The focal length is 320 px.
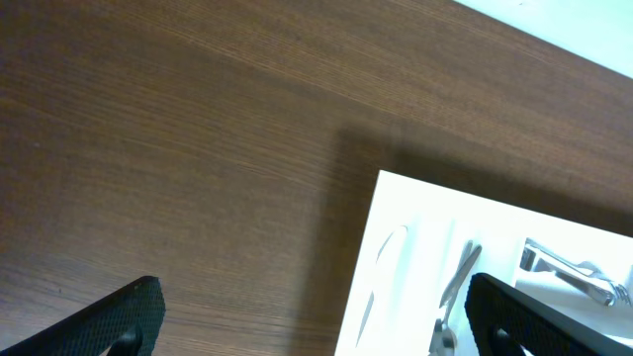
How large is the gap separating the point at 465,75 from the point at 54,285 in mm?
476

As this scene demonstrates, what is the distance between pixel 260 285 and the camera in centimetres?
33.0

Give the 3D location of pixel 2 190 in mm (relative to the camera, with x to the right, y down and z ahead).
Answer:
(-280, 10, 282)

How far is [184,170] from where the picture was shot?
0.313m

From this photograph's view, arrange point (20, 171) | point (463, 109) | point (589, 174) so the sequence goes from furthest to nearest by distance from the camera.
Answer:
1. point (589, 174)
2. point (463, 109)
3. point (20, 171)

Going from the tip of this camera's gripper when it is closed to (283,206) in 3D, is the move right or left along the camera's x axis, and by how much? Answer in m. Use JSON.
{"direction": "left", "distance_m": 0.035}

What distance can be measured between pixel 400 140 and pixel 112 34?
0.306m

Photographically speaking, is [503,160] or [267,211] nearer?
[267,211]

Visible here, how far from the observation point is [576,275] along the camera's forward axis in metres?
0.407

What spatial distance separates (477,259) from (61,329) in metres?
0.398

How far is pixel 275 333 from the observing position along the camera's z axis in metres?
0.335

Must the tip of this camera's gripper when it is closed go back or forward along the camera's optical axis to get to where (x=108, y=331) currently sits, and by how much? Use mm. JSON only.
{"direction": "back", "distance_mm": 24}

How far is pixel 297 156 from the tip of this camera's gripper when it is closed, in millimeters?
248

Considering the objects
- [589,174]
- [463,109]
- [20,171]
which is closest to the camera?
[20,171]

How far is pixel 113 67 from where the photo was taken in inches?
11.75

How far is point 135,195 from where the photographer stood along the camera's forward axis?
304mm

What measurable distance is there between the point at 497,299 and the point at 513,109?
15.04 inches

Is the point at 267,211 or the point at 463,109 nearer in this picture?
the point at 267,211

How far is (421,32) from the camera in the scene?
36.2 centimetres

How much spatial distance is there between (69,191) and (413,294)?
36.3 centimetres

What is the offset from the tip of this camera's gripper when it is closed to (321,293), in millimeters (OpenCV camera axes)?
(5, 89, 248)

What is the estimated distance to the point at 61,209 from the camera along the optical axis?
0.292 meters

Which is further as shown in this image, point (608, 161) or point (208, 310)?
point (608, 161)

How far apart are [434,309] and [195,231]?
0.909 ft

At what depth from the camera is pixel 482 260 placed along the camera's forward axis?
377 millimetres

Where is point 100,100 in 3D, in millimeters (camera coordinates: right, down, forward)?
(-203, -73, 297)

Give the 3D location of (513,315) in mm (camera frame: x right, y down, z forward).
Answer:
(45, 32, 74)
